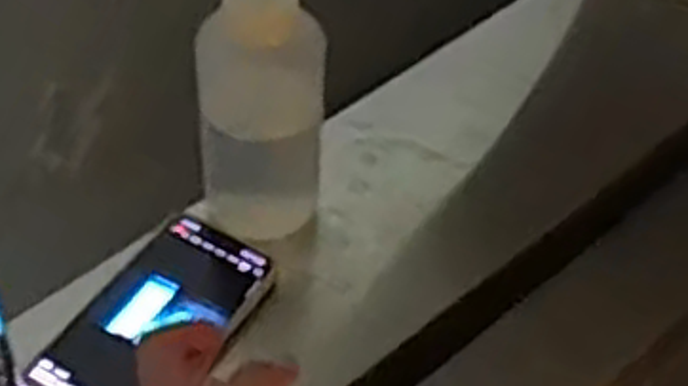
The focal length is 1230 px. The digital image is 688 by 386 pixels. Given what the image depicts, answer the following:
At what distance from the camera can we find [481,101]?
84.9 cm

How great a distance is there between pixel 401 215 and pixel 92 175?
0.84 metres

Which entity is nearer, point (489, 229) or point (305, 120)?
point (305, 120)

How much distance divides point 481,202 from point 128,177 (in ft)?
2.26

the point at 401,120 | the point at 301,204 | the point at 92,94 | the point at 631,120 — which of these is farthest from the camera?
the point at 92,94

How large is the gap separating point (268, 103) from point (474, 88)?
0.20 metres

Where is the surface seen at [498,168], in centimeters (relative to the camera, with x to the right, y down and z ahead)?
(13.0, -2.0, 103.7)

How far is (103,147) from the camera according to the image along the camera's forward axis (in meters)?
1.57

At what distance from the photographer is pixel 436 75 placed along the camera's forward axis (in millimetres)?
866

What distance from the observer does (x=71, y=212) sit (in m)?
1.58

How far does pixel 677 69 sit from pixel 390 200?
303 mm

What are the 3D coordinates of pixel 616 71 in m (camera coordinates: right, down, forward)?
(0.218, -0.097, 0.994)

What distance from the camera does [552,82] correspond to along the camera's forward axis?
1.03m

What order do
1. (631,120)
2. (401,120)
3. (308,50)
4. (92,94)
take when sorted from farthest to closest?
(92,94) > (631,120) > (401,120) > (308,50)

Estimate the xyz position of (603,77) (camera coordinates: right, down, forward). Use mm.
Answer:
(209, -93, 1000)

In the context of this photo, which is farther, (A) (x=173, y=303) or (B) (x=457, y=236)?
(B) (x=457, y=236)

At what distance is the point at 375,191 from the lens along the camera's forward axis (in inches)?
31.74

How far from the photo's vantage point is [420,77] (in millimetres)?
866

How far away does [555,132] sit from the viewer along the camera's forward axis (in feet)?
3.34

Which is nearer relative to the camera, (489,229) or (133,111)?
(489,229)

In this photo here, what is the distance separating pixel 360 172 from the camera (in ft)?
2.68

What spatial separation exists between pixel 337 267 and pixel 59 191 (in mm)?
878

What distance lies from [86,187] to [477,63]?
2.713 ft
